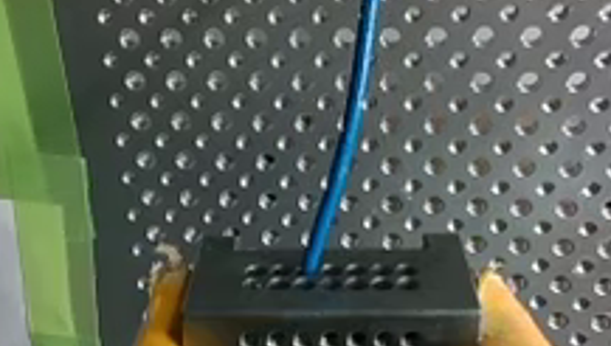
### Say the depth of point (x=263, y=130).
39.8 cm.

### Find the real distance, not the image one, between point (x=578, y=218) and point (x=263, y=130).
15.2 cm.

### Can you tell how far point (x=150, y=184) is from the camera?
41.9 cm.

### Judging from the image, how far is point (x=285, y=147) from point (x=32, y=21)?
13.1 cm.

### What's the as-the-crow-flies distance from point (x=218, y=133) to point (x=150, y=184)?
4.6 cm.

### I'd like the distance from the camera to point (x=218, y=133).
40.2 cm.

